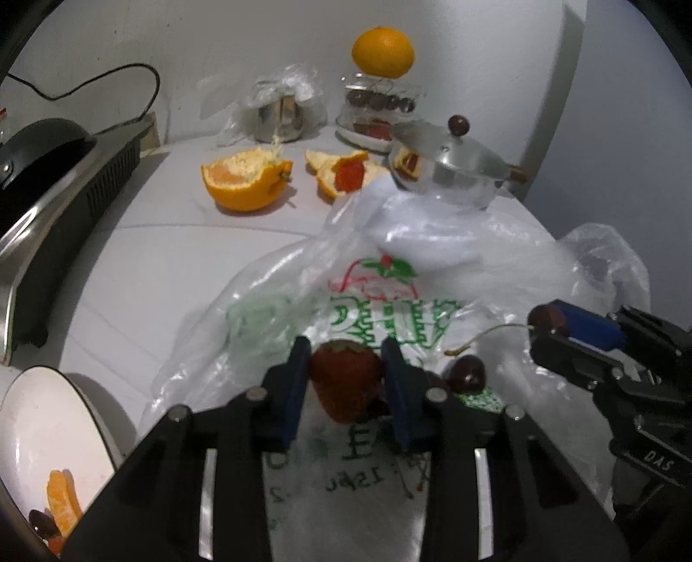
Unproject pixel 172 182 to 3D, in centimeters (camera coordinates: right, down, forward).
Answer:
(-23.7, -13.4, 29.2)

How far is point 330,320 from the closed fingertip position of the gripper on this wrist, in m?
0.055

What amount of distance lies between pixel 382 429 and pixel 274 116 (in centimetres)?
42.6

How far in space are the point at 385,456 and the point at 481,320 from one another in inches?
5.02

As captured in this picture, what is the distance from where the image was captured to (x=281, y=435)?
0.066 m

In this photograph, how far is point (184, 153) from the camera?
1.167ft

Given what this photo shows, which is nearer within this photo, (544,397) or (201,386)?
(201,386)

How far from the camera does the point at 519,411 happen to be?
62mm

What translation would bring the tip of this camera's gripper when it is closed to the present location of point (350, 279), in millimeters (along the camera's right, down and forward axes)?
(3, -35, 27)

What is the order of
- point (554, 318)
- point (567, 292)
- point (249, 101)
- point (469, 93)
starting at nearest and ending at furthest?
point (554, 318)
point (567, 292)
point (249, 101)
point (469, 93)

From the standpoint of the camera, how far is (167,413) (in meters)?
0.061

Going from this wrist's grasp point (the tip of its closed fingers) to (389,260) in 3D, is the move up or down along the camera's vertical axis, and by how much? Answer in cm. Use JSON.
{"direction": "up", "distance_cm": 4.5}

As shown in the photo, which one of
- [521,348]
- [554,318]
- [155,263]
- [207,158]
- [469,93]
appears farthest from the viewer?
[469,93]

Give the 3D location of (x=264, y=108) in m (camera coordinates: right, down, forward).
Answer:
(-0.125, -0.267, 0.339)

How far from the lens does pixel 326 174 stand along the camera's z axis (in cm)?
28.3

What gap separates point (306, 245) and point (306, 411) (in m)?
0.096

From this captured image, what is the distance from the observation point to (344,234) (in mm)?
127

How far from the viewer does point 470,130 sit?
55.0 centimetres

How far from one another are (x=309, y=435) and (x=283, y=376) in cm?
7.0

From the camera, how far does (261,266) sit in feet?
0.399

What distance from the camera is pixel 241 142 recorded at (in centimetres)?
38.9

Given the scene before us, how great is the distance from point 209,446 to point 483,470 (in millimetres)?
160

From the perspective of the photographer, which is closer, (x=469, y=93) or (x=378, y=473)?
(x=378, y=473)

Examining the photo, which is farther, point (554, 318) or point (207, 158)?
point (207, 158)

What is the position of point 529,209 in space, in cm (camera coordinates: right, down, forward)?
(42.1, -15.8, 48.2)

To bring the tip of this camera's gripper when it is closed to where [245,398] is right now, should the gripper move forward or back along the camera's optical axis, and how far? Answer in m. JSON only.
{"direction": "back", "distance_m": 0.056}

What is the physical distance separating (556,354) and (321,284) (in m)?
0.129
